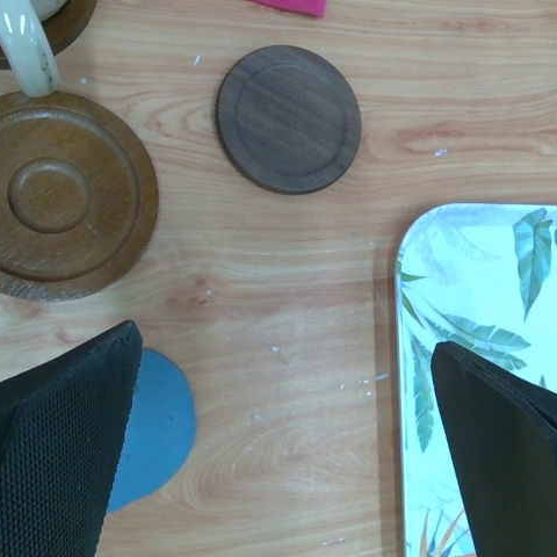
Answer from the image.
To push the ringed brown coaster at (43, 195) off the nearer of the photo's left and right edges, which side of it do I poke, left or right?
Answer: Right
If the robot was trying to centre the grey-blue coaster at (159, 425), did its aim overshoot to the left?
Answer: No
